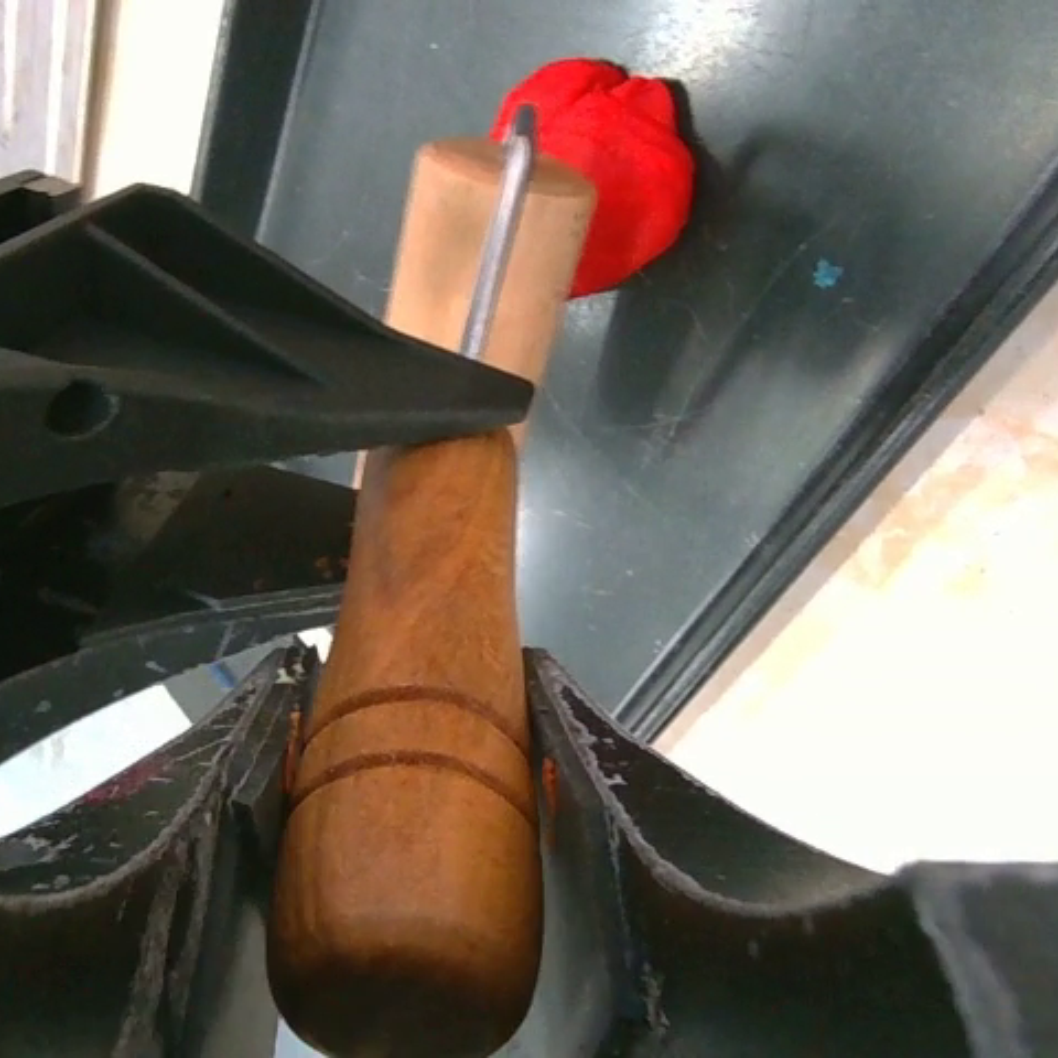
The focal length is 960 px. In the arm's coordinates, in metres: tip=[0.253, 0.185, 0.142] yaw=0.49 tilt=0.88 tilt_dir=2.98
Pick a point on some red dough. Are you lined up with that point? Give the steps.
Red dough: at (596, 137)
Going straight down, the gripper lands at: (784, 479)
Offset right in the picture ≈ -0.050 m
Offset up in the picture ≈ 0.078 m
Picture right, in the arm's axes = (cos(yaw), sin(yaw)) = (cos(0.49), sin(0.49)) = (0.882, 0.471)
Picture up, in the arm's axes = (-sin(yaw), cos(yaw)) = (-0.471, 0.882)
Move = offset right × picture right + offset up × picture up = -0.050 × (0.882, 0.471) + 0.078 × (-0.471, 0.882) = (-0.081, 0.045) m
New position = tip + move = (0.253, 0.185) + (-0.081, 0.045) = (0.172, 0.230) m
Distance to move = √((-0.081)² + 0.045²) = 0.093 m
Lined up (within 0.02 m)? 0.093 ≥ 0.02, so no
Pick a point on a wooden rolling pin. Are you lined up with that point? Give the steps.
Wooden rolling pin: at (417, 598)
Going straight down, the gripper lands at: (784, 479)
Offset right in the picture ≈ 0.008 m (measured in the arm's xy plane; from this camera angle, the point appears left of the landing spot)
Offset up in the picture ≈ 0.016 m (measured in the arm's xy plane; from this camera angle, the point appears below the landing spot)
Picture right, in the arm's axes = (cos(yaw), sin(yaw)) = (cos(0.49), sin(0.49)) = (0.882, 0.471)
Picture up, in the arm's axes = (-sin(yaw), cos(yaw)) = (-0.471, 0.882)
Move = offset right × picture right + offset up × picture up = 0.008 × (0.882, 0.471) + 0.016 × (-0.471, 0.882) = (0.000, 0.018) m
New position = tip + move = (0.253, 0.185) + (0.000, 0.018) = (0.253, 0.203) m
Distance to move = √(0.000² + 0.018²) = 0.018 m
Lined up (within 0.02 m)? 0.018 < 0.02, so yes
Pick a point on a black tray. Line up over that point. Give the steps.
Black tray: at (825, 289)
Going straight down, the gripper lands at: (784, 479)
Offset right in the picture ≈ 0.003 m
Offset up in the picture ≈ 0.047 m
Picture right, in the arm's axes = (cos(yaw), sin(yaw)) = (cos(0.49), sin(0.49)) = (0.882, 0.471)
Picture up, in the arm's axes = (-sin(yaw), cos(yaw)) = (-0.471, 0.882)
Move = offset right × picture right + offset up × picture up = 0.003 × (0.882, 0.471) + 0.047 × (-0.471, 0.882) = (-0.019, 0.043) m
New position = tip + move = (0.253, 0.185) + (-0.019, 0.043) = (0.234, 0.228) m
Distance to move = √((-0.019)² + 0.043²) = 0.047 m
Lined up before moving (within 0.02 m)? 0.047 ≥ 0.02, so no
